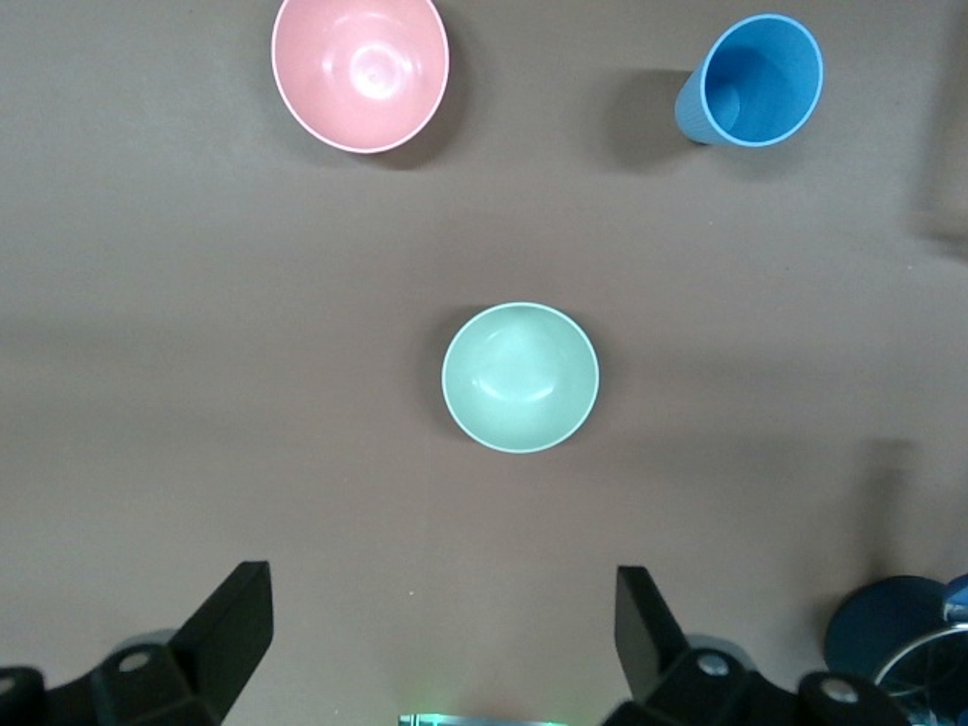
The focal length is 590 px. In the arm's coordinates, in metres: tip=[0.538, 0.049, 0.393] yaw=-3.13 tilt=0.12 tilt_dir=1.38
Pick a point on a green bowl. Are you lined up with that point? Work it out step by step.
Green bowl: pixel (519, 378)
Going straight down, the gripper lands at: (481, 335)
Offset right in the image ~ 0.036 m
Offset up in the image ~ -0.042 m
Image right, in the arm's axes = (cos(yaw), sin(yaw)) = (cos(-3.13), sin(-3.13)) = (-1.000, -0.012)
Image up, in the arm's axes = (-sin(yaw), cos(yaw)) = (0.012, -1.000)
Move = offset right * image right + offset up * image up = 0.036 * (-1.000, -0.012) + (-0.042) * (0.012, -1.000) = (-0.037, 0.042) m
Target = tip + move = (0.538, 0.049) + (-0.037, 0.042) = (0.501, 0.091) m
Length of the move = sqrt((-0.037)**2 + 0.042**2) = 0.056 m
Lined up (within 0.02 m)? 0.056 >= 0.02, so no
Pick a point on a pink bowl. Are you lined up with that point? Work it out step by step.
Pink bowl: pixel (360, 67)
Going straight down, the gripper lands at: (481, 335)
Offset right in the image ~ -0.096 m
Offset up in the image ~ 0.227 m
Image right, in the arm's axes = (cos(yaw), sin(yaw)) = (cos(-3.13), sin(-3.13)) = (-1.000, -0.012)
Image up, in the arm's axes = (-sin(yaw), cos(yaw)) = (0.012, -1.000)
Move = offset right * image right + offset up * image up = -0.096 * (-1.000, -0.012) + 0.227 * (0.012, -1.000) = (0.099, -0.226) m
Target = tip + move = (0.538, 0.049) + (0.099, -0.226) = (0.637, -0.177) m
Length of the move = sqrt(0.099**2 + (-0.226)**2) = 0.247 m
Lined up (within 0.02 m)? 0.247 >= 0.02, so no
